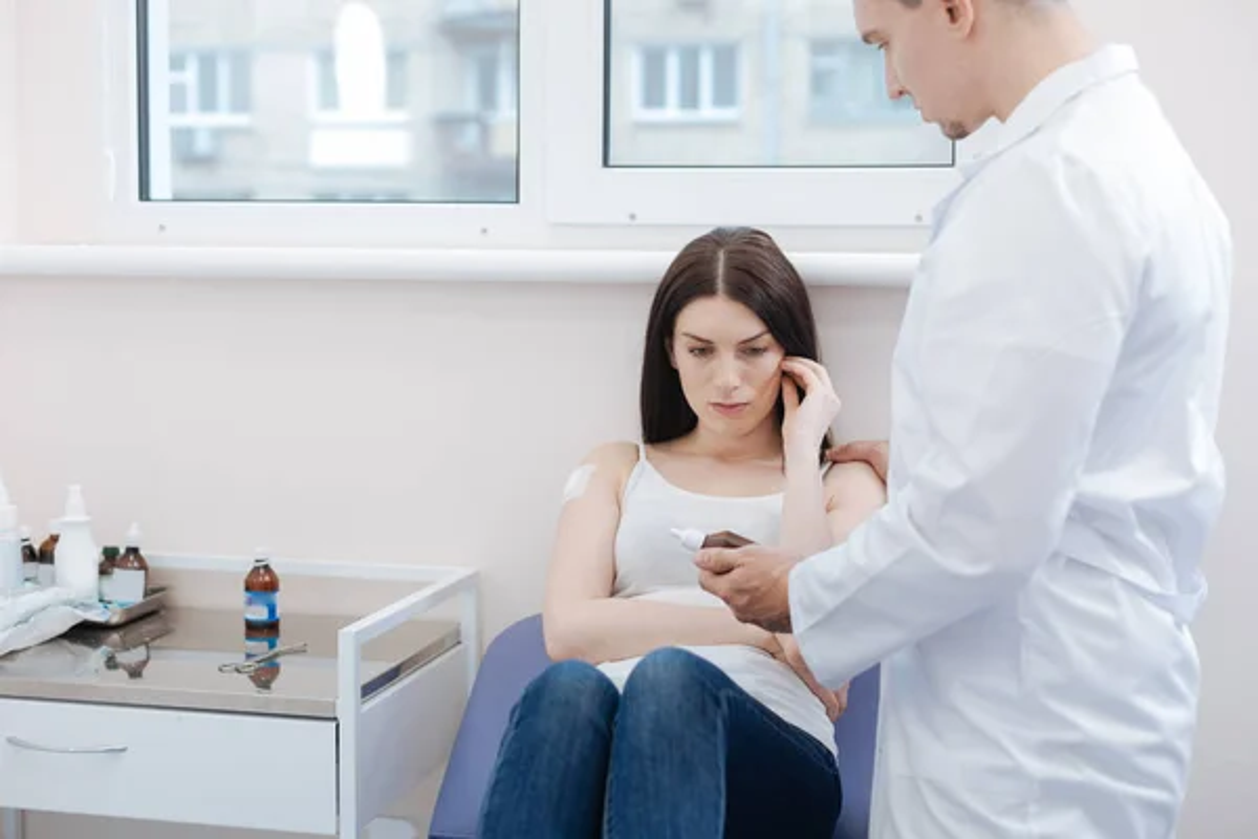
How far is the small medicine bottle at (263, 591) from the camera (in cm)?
230.7
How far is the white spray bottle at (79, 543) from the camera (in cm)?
235.0
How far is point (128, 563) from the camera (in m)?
2.418
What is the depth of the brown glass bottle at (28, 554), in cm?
242.6
